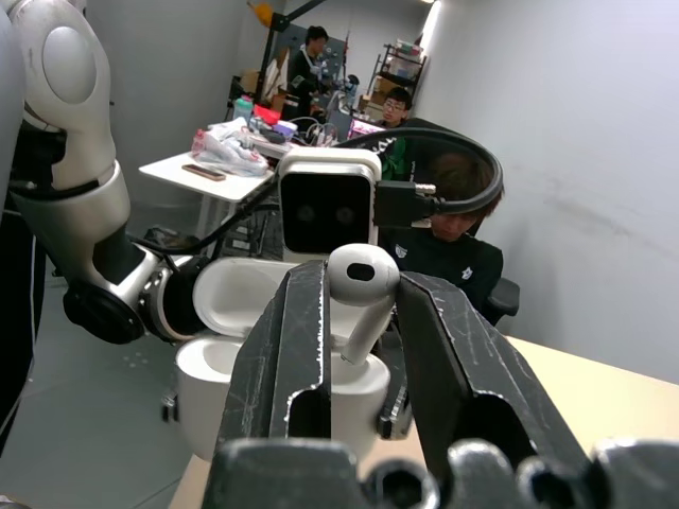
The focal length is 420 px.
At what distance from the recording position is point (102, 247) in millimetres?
285

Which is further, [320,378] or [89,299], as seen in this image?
[89,299]

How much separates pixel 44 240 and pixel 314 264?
256mm

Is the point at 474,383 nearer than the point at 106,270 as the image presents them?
Yes

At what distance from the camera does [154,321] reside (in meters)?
0.310

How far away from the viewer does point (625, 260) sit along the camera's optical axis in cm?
92.6

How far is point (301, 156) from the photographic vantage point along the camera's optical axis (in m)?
0.182

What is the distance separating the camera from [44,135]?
22.1 centimetres

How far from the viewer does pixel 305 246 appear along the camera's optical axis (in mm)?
190

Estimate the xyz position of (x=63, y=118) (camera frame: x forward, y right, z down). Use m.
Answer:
(0.216, -0.140, -0.070)

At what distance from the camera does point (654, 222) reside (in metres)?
0.889

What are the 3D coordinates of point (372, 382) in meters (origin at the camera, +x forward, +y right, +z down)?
(0.154, 0.015, 0.048)

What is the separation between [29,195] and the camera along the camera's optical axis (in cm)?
24.4

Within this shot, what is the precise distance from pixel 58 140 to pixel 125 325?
138 mm

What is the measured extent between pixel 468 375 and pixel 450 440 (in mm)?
11

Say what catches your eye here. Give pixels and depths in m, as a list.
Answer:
- earbud (362,282): 0.102 m

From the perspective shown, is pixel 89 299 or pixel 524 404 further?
pixel 89 299

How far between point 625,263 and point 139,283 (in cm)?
100.5
